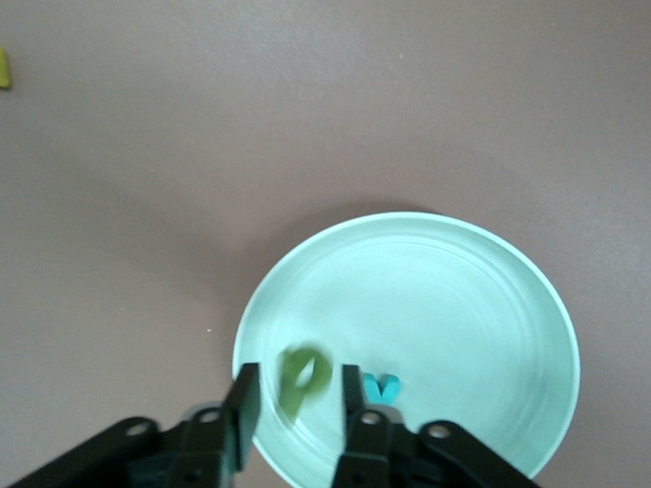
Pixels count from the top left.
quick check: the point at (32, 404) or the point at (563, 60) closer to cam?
the point at (563, 60)
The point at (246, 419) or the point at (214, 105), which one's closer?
the point at (246, 419)
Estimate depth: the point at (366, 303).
approx. 24.0 cm
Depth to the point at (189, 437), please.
approx. 10.9 cm
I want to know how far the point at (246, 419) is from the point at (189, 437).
approx. 3.1 cm
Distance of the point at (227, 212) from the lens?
approx. 24.6 cm
